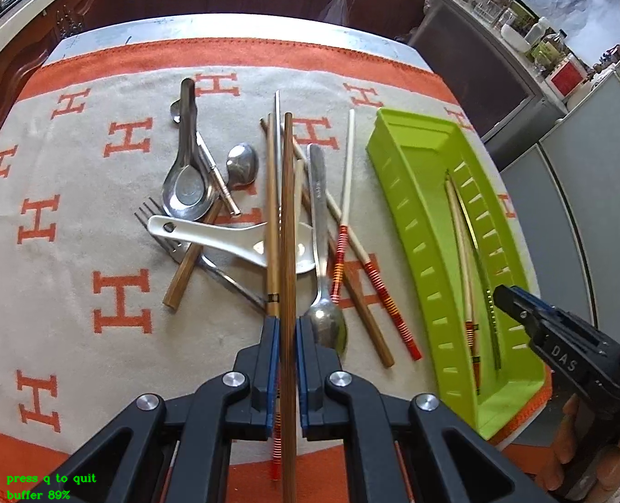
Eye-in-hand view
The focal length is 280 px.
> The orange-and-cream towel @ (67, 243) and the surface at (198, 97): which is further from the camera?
the surface at (198, 97)
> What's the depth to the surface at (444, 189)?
11.0 inches
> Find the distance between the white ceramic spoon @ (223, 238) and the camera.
7.1 inches
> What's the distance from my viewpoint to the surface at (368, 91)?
12.2 inches
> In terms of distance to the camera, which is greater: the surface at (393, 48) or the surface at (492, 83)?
the surface at (492, 83)
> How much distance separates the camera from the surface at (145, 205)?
7.4 inches
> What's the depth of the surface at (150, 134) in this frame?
8.2 inches
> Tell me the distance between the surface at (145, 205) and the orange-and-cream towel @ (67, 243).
2.9 inches
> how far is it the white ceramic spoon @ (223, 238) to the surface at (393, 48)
18.8 inches
